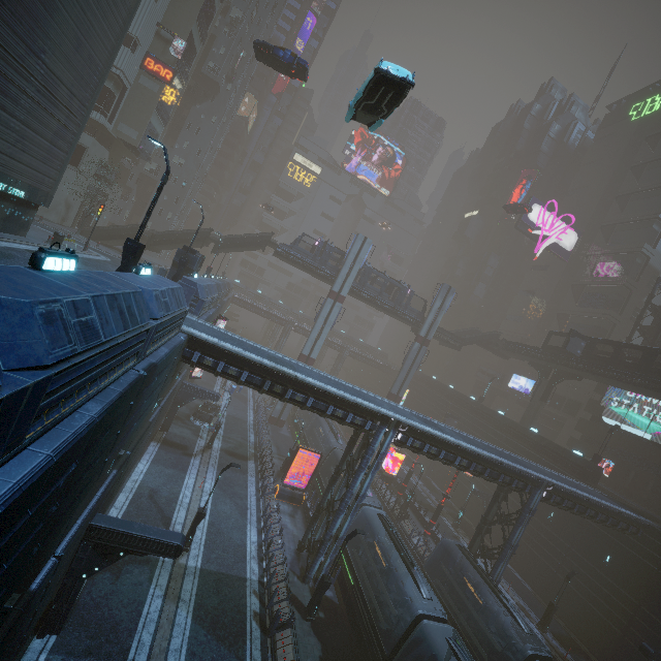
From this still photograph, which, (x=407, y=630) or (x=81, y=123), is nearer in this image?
(x=407, y=630)

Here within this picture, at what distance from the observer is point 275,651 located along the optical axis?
1587cm

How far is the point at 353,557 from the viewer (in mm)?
22516

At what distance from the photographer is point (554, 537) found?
33625 millimetres

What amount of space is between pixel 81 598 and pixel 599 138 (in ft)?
340

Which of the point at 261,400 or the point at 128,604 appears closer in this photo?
the point at 128,604

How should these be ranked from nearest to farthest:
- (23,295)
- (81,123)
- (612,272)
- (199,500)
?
(23,295) → (81,123) → (199,500) → (612,272)

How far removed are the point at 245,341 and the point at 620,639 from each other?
3795cm

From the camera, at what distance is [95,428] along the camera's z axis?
21.8 ft

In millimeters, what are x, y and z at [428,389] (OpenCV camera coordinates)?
(18346, 11163, 62125)

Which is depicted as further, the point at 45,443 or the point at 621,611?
the point at 621,611

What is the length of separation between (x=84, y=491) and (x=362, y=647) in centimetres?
1784

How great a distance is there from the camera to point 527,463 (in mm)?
27078

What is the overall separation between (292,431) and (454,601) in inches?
1142

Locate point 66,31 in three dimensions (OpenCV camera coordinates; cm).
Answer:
(-1277, -1448, 1600)

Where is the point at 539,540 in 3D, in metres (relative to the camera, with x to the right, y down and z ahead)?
(21.95, 22.06, 34.69)

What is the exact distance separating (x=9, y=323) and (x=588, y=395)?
68.7 meters

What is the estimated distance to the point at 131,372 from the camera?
365 inches

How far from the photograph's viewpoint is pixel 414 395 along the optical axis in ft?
214

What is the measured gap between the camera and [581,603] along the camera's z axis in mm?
29547

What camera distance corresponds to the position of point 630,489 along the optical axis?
3834 centimetres

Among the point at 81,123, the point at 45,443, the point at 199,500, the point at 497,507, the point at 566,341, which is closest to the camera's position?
the point at 45,443

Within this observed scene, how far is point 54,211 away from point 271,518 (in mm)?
39016
